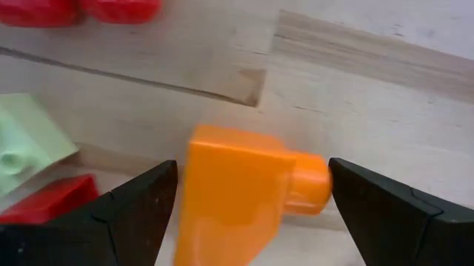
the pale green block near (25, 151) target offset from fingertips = left by 8.7 centimetres, up by 1.8 centimetres, back by 1.7 centimetres
